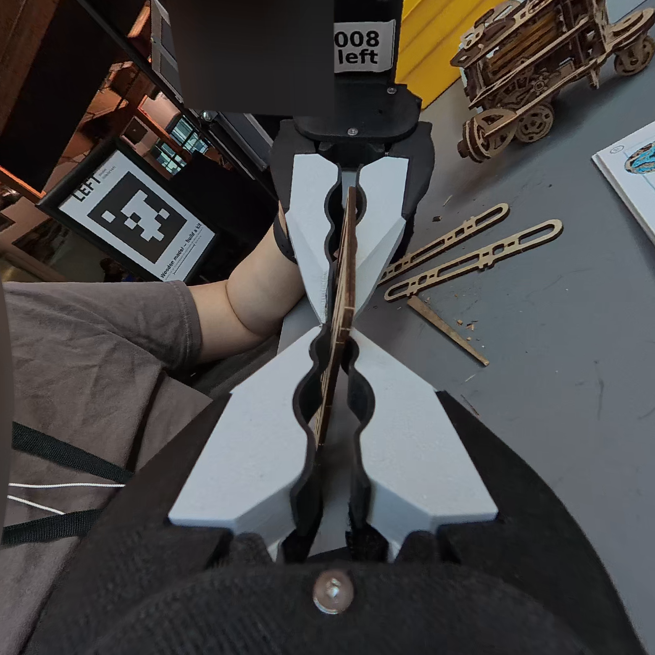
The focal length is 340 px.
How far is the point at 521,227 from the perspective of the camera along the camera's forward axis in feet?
0.750

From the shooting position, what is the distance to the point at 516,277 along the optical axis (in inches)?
8.03

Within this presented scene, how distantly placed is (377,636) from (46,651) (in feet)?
0.153

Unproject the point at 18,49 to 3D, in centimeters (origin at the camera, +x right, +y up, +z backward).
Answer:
(-347.9, 308.8, -427.2)

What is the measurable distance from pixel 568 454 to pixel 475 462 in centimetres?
8.8

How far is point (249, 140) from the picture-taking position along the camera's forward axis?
797mm

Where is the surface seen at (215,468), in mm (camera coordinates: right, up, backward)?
(-24, -31, -72)

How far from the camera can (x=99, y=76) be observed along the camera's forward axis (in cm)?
450.9

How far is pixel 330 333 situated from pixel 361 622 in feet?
0.308

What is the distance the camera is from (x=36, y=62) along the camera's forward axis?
14.422 feet

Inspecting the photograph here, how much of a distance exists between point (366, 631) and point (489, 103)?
0.344m

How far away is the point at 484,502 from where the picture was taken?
62mm

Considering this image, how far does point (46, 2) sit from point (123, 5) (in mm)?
742

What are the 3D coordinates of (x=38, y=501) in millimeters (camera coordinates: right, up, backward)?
(-202, -124, -235)

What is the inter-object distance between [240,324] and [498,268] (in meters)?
0.326

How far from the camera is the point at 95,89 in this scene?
15.048 ft

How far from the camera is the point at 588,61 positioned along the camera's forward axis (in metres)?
0.238

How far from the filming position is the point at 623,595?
0.309 ft
